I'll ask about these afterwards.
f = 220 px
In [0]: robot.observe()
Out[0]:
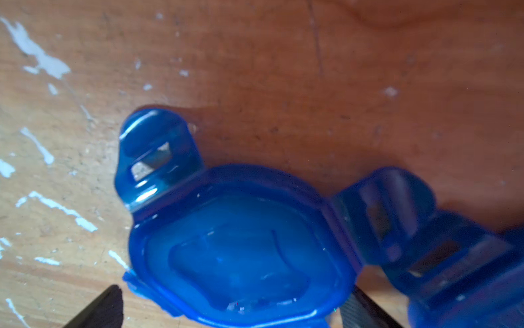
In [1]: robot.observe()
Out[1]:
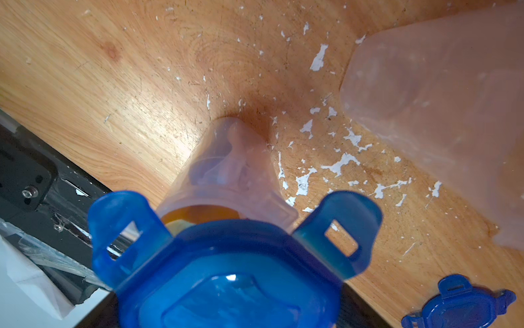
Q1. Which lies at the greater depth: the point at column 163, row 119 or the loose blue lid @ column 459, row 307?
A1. The loose blue lid @ column 459, row 307

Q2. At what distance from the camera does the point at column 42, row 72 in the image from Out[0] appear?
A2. About 0.062 metres

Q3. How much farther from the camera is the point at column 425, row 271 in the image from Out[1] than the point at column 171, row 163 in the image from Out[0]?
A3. 0.228 metres

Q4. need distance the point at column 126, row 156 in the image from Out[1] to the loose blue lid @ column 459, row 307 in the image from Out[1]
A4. About 0.436 metres

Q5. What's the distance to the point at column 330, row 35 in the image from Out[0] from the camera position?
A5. About 0.058 metres

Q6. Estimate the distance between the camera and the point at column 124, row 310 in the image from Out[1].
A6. About 0.074 metres

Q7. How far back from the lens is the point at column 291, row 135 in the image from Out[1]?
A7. About 0.218 metres

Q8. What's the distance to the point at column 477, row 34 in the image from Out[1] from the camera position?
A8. About 0.199 metres

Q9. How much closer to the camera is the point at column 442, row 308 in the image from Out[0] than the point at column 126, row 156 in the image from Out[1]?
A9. 0.122 metres

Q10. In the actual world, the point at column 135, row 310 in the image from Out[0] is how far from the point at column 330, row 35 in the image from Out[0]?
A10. About 0.157 metres

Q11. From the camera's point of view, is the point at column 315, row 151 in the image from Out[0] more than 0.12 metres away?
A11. No

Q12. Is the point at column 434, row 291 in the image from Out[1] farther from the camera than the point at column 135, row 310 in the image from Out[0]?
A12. Yes

